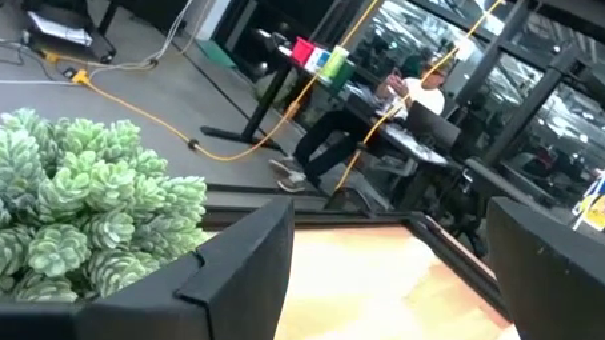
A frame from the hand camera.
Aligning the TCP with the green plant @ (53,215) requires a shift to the left.
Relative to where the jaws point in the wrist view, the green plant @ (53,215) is 3.4 centimeters down.
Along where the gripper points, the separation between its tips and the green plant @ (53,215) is 5.7 centimeters.
